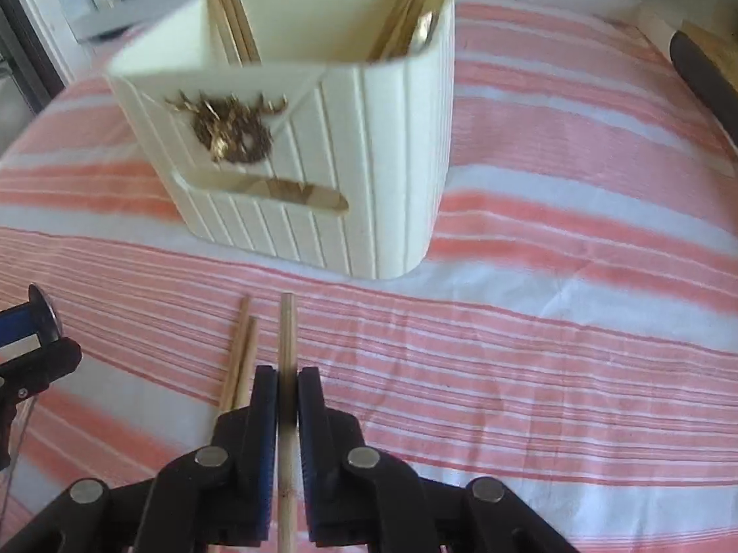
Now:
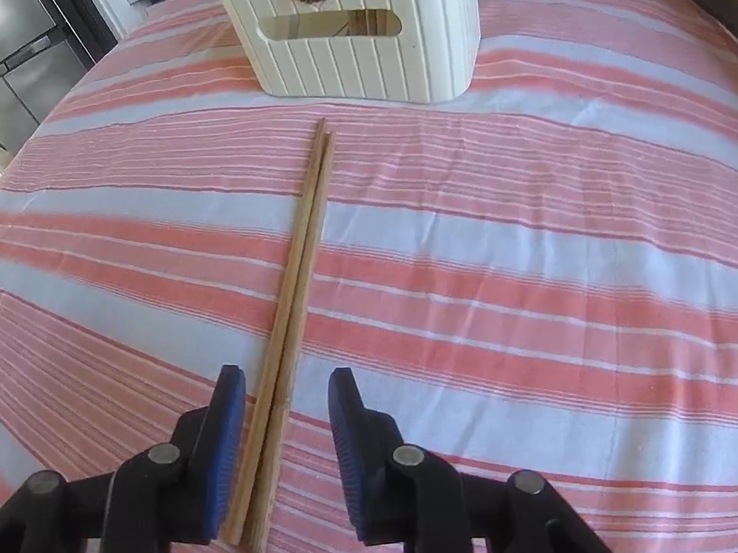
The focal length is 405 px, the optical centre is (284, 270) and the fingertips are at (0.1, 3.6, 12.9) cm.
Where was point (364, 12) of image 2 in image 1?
[302, 185]
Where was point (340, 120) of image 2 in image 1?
[268, 298]
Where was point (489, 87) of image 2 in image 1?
[450, 255]
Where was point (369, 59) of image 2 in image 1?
[307, 232]
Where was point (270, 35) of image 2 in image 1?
[188, 180]
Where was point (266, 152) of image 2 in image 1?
[182, 333]
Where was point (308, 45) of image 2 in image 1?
[233, 202]
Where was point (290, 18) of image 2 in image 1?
[211, 172]
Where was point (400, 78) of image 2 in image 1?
[342, 255]
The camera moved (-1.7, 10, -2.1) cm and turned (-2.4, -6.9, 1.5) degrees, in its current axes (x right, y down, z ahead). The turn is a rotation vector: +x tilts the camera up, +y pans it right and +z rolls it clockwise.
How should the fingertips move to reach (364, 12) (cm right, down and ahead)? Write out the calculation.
In image 1: (302, 185)
Lens distortion: too large to triangulate
Estimated depth ~ 19.3 cm
Right of the camera ~ 4.6 cm
Down from the camera ~ -14.6 cm
From the fingertips = (right, down, depth) - fingertips = (4.6, -14.6, 19.3) - (0.1, 3.6, 12.9) = (4.5, -18.2, 6.4) cm
Between the fingers? no
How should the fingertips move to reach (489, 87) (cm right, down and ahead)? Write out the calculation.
In image 1: (450, 255)
Lens distortion: too large to triangulate
Estimated depth ~ 21.9 cm
Right of the camera ~ 13.3 cm
Down from the camera ~ -11.8 cm
From the fingertips = (right, down, depth) - fingertips = (13.3, -11.8, 21.9) - (0.1, 3.6, 12.9) = (13.2, -15.4, 9.0) cm
Between the fingers? no
